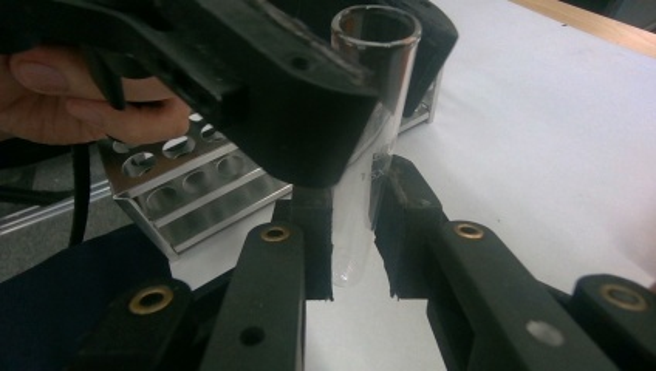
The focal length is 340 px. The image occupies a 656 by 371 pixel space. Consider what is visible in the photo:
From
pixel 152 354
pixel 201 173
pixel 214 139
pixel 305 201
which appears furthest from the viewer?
pixel 201 173

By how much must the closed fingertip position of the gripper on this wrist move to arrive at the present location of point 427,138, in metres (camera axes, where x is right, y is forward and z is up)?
(0.077, 0.177, 0.047)

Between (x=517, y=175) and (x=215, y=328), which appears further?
(x=517, y=175)

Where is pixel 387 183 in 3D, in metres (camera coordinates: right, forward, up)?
(0.016, 0.088, 0.001)

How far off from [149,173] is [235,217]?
0.071 metres

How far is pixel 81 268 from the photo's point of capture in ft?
0.845

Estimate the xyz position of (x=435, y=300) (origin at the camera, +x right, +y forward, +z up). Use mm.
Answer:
(24, 76, -26)

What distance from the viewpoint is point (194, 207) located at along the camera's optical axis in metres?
0.207

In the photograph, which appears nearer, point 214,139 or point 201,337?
point 201,337

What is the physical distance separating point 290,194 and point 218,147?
0.256 feet

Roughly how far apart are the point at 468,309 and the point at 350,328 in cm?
14.6

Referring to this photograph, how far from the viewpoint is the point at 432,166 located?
0.268 metres

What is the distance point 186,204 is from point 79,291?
122mm

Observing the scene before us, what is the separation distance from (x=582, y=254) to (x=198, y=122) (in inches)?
9.95

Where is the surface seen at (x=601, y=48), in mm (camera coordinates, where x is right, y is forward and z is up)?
(298, 363, 149)

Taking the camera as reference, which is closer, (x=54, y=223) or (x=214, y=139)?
(x=214, y=139)

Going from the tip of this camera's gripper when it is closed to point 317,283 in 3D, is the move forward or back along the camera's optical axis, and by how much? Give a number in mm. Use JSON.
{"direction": "back", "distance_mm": 32}

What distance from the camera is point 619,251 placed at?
21.0 centimetres

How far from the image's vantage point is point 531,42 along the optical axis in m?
0.383

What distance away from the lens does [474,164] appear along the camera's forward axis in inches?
10.49

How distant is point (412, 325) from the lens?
0.623 feet

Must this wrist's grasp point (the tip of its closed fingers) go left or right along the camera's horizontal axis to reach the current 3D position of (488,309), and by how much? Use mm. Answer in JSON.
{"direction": "right", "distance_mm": 16}

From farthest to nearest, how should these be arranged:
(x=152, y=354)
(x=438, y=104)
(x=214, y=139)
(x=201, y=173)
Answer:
(x=438, y=104) > (x=201, y=173) > (x=214, y=139) > (x=152, y=354)

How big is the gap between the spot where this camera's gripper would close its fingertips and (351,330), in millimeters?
109

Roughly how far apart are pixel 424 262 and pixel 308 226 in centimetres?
2.9

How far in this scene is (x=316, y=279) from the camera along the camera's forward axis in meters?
0.080

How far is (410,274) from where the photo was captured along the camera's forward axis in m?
0.081
